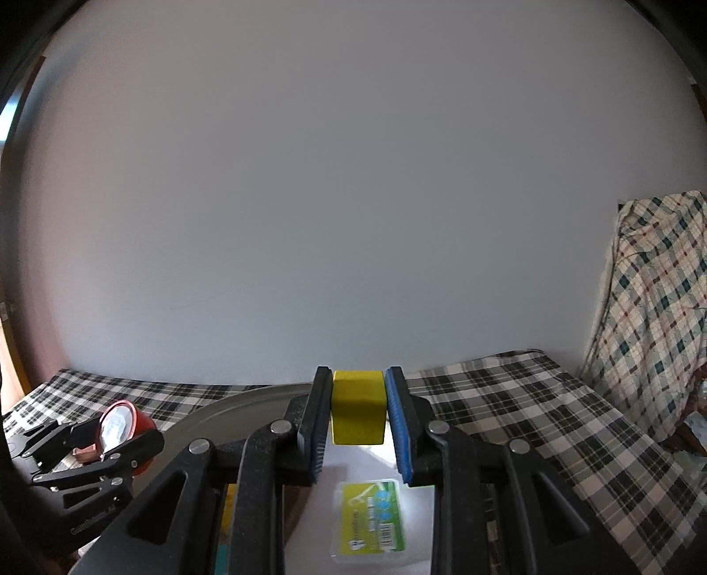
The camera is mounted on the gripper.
The point at (489, 474) and the point at (329, 242): which one is nearer to the camera?
the point at (489, 474)
The point at (475, 266) is how far from the camera (cm)?
around 37.3 cm
Quick one: the point at (132, 257) nearer the lens than the point at (361, 484)? Reply YES or NO.
NO
Say the depth of the point at (492, 278). Use cm.
around 37.9 cm
